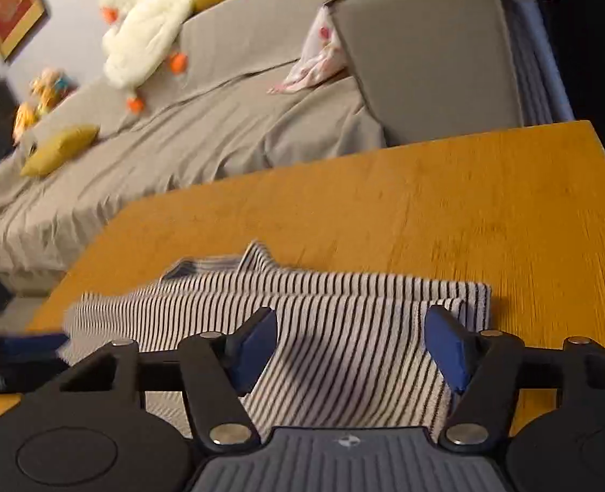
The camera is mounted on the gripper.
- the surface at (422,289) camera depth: 163mm
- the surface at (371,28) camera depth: 487mm
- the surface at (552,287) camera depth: 161mm
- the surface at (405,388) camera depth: 139mm
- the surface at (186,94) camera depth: 1340mm
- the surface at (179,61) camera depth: 1263mm
